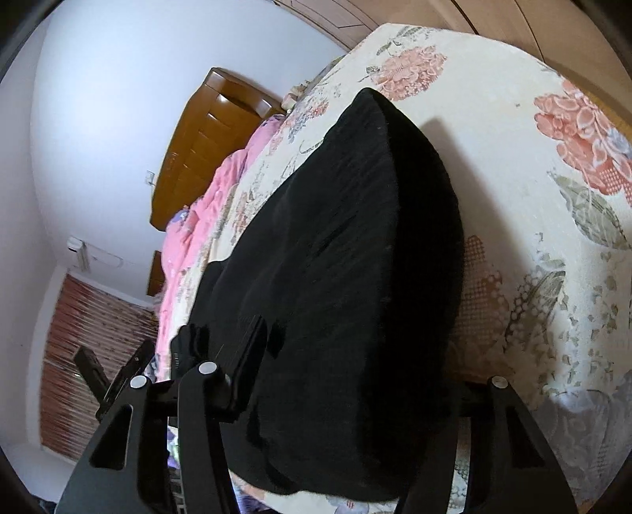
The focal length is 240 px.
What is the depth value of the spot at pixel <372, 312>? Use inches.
3.1 in
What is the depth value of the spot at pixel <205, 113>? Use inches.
54.3 in
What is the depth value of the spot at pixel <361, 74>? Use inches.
9.6 in
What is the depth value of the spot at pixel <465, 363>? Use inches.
3.4 in
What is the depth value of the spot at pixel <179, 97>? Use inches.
51.3 in
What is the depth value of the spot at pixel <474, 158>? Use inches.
4.2 in
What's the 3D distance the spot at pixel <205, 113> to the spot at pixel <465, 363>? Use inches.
75.3 in
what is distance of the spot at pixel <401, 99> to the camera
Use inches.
6.6 in
